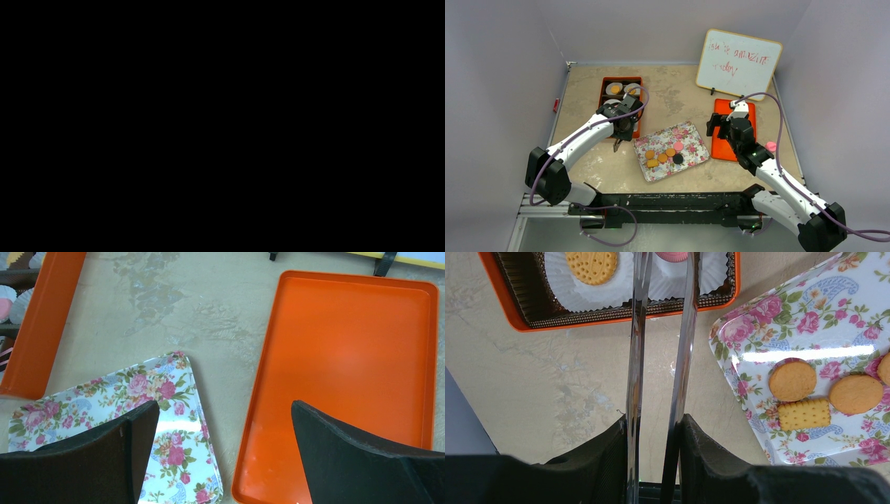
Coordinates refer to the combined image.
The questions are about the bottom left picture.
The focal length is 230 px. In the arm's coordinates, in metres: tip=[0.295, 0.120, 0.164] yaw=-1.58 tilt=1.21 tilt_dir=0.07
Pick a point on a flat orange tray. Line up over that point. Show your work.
Flat orange tray: at (357, 357)
Spot straight below the gripper: (249, 429)
Offset right in the picture ≈ 0.142 m
Offset up in the picture ≈ 0.087 m
Picture right, in the arm's axes = (cos(yaw), sin(yaw)) = (cos(-1.58), sin(-1.58)) = (-0.009, -1.000)
Picture up, in the arm's axes = (-sin(yaw), cos(yaw)) = (1.000, -0.009)
Move = offset right × picture right + offset up × picture up = 0.142 × (-0.009, -1.000) + 0.087 × (1.000, -0.009) = (0.086, -0.143) m
Target = tip + move = (0.295, 0.120) + (0.086, -0.143) = (0.381, -0.023) m
Length of the move = √(0.086² + (-0.143)²) = 0.167 m
Lined up already (within 0.02 m)? 0.167 ≥ 0.02, so no
